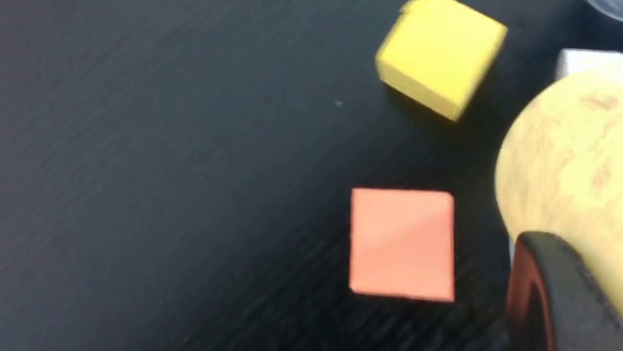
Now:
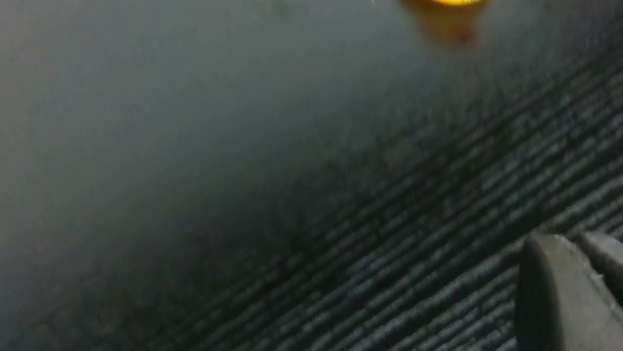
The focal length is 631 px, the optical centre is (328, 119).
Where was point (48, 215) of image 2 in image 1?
out of view
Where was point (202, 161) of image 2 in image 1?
out of view
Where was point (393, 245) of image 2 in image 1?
out of view
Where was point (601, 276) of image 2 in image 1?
on the gripper
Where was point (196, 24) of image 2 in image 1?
out of view
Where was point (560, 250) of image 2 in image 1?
on the gripper
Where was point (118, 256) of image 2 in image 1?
out of view
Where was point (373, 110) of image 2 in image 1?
out of view
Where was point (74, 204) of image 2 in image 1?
out of view
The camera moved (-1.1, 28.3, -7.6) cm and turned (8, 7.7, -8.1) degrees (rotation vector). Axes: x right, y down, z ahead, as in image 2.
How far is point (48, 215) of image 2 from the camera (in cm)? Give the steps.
In image 1: out of view, so can't triangulate
Depth by eye ≈ 24.4 cm
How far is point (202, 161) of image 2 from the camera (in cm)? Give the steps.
In image 1: out of view, so can't triangulate
Depth by eye ≈ 25.5 cm
